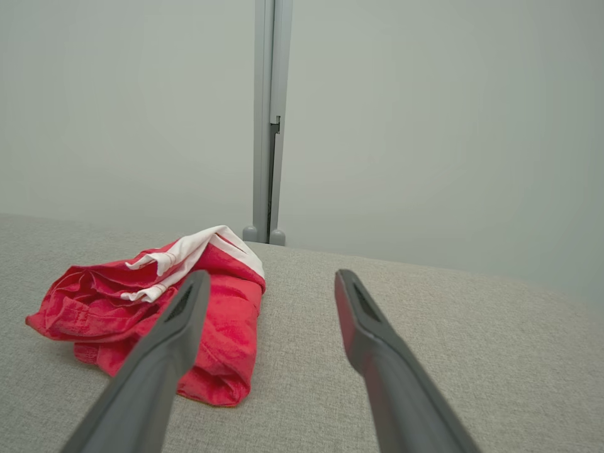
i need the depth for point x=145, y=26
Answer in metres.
It's 0.601 m away.
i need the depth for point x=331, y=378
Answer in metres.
It's 0.233 m away.
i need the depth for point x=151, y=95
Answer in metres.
It's 0.660 m away.
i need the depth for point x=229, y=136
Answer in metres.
It's 0.687 m away.
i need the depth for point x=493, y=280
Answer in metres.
It's 0.431 m away.
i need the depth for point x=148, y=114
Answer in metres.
It's 0.678 m away.
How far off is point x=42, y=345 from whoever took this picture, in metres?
Roughly 0.217 m from the viewpoint.
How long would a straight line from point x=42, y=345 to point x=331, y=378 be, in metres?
The distance is about 0.225 m.
